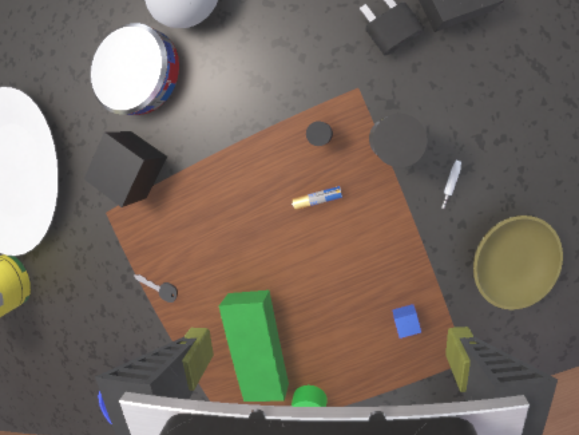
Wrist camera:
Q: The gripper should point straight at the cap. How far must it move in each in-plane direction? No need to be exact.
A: Left 2 cm and up 8 cm.
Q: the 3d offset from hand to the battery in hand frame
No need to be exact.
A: Left 2 cm, up 3 cm and forward 21 cm.
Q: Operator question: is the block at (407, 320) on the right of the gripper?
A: Yes.
